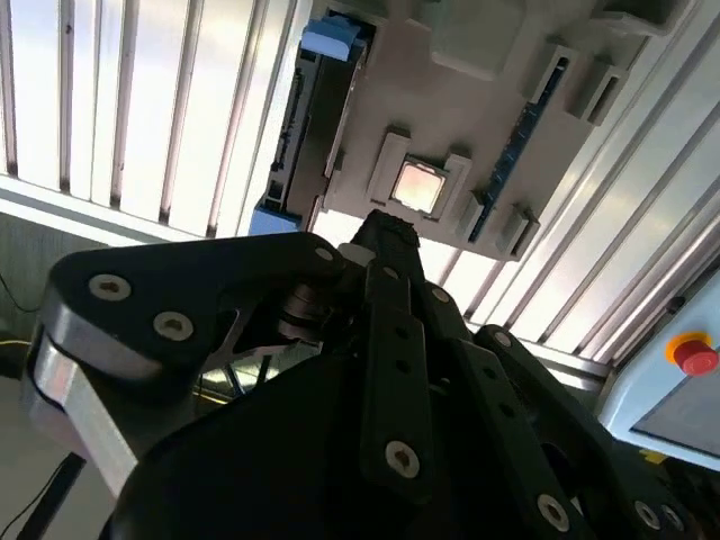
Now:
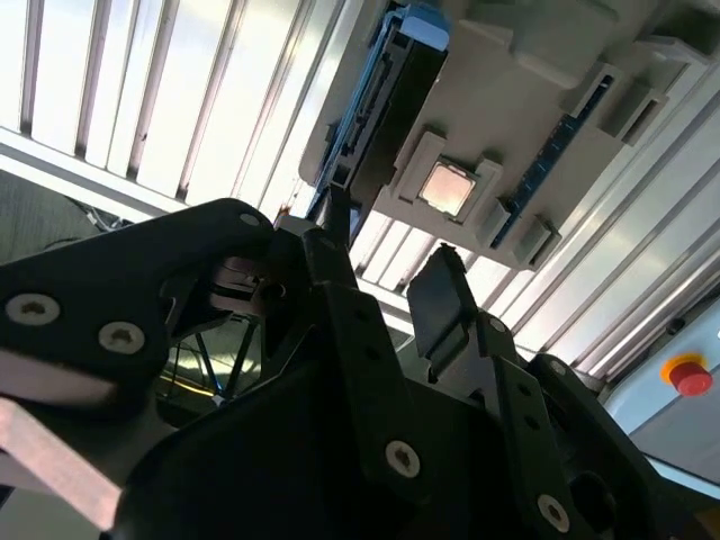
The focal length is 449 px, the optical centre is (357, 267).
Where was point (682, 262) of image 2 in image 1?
[675, 238]
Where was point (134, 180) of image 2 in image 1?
[118, 209]
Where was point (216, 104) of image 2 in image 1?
[184, 127]
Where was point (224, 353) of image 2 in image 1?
[250, 365]
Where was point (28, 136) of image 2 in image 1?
[16, 177]
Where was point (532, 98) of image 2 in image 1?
[492, 87]
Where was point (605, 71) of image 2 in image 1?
[560, 53]
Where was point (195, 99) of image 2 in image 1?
[164, 125]
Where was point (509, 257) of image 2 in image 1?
[491, 249]
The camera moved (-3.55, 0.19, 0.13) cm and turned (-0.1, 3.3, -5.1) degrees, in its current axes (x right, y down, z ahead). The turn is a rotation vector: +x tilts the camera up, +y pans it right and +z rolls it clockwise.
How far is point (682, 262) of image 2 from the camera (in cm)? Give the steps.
Same point in image 1: (675, 238)
Lens distortion: small
Without the rotation = (675, 238) rotated by (0.1, -3.3, 5.1) degrees = (639, 265)
Parallax in x = 639 - 682 = -43 px
Pixels from centre = 639 - 357 = 282 px
Depth = (focal length × move right - pixels from centre × move ahead) / parallax = (449 × (-3.55) - 282 × 0.13) / (-43) = (-1593.95 - 36.66) / (-43) = -1630.61 / (-43) = 37.9 cm
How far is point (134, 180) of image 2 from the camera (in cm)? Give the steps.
Same point in image 1: (118, 209)
Lens distortion: small
Without the rotation = (118, 209) rotated by (0.1, -3.3, 5.1) degrees = (90, 183)
Parallax in x = 90 - 134 = -44 px
Pixels from centre = 90 - 357 = -267 px
Depth = (focal length × move right - pixels from centre × move ahead) / parallax = (449 × (-3.55) - (-267) × 0.13) / (-44) = (-1593.95 - (-34.71)) / (-44) = -1559.24 / (-44) = 35.4 cm
